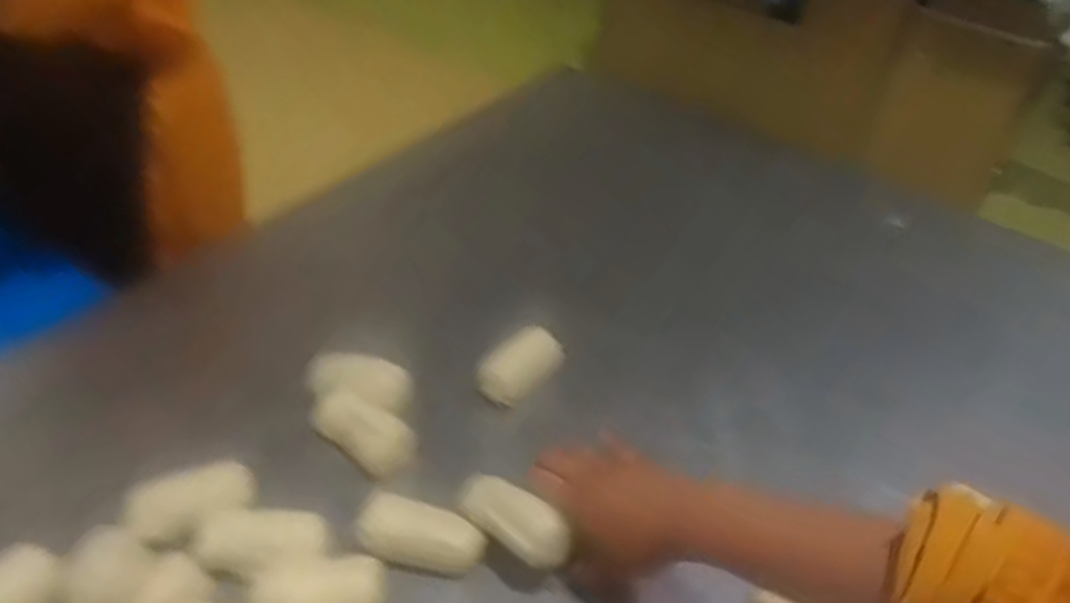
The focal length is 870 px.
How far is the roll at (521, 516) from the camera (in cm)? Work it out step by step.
Opposite edges: (466, 479), (568, 556)
Actual span: about 8.8 cm
Apparent span = sqrt((568 - 466)^2 + (556 - 479)^2) = 128 px
Depth = focal length * actual span / apparent span = 870 * 8.8 / 128 = 59.8 cm
